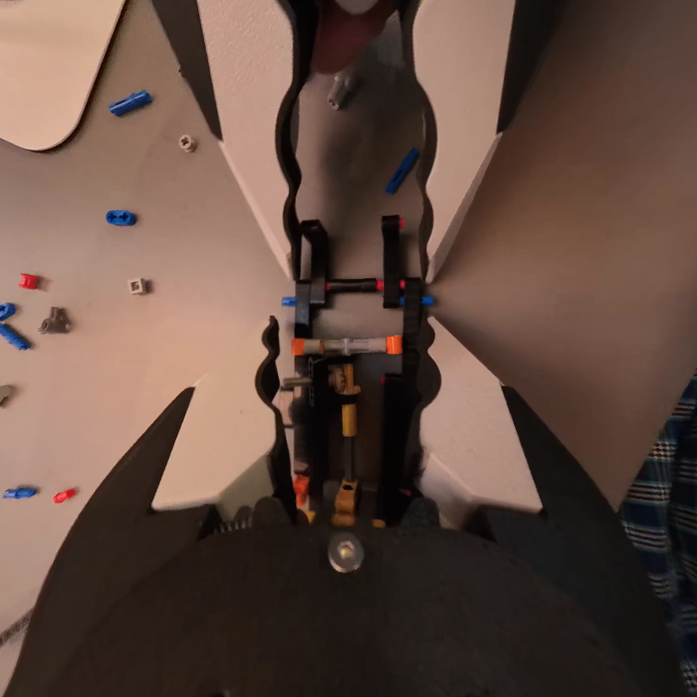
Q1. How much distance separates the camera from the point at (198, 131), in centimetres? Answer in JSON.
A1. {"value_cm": 16.4}

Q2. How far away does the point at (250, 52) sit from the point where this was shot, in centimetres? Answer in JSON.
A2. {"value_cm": 8.1}

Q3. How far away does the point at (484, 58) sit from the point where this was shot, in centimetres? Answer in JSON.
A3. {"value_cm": 7.9}

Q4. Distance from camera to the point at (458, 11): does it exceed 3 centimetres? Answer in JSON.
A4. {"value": true}

